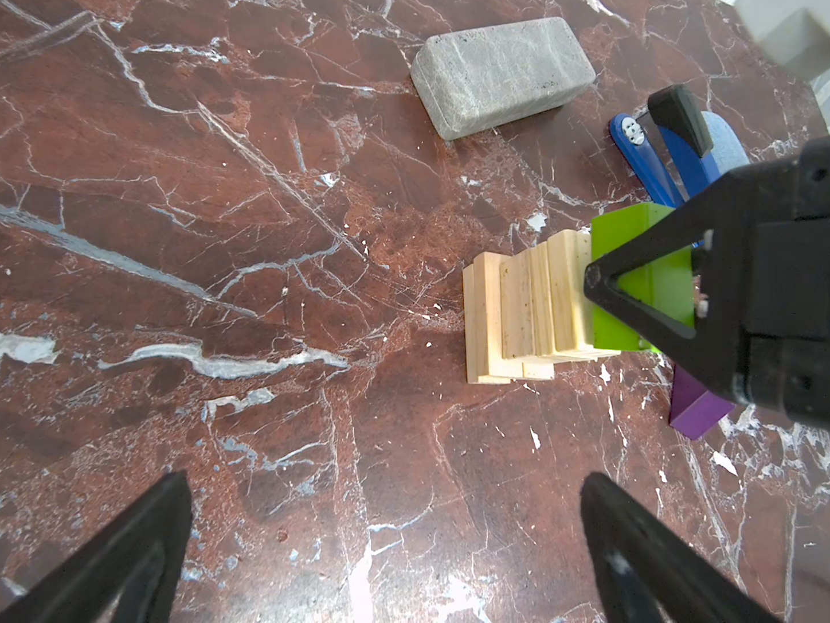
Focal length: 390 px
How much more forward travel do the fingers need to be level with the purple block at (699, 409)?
Roughly 16.2cm ahead of the tips.
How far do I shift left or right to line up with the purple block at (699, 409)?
My estimate is 24.6cm to the right.
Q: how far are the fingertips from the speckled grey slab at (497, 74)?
Around 29.6cm, I'd say.
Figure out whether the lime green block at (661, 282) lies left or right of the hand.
right
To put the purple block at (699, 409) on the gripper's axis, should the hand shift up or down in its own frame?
It's down in the gripper's frame.
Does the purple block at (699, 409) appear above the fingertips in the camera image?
Yes.
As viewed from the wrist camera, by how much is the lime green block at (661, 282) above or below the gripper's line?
Move 1.2cm up.
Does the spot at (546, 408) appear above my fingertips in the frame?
Yes.
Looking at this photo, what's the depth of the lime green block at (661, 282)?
Roughly 16.6cm from the viewpoint.
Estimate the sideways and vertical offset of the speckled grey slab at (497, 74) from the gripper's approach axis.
Go 8.7cm to the right and 8.5cm up.
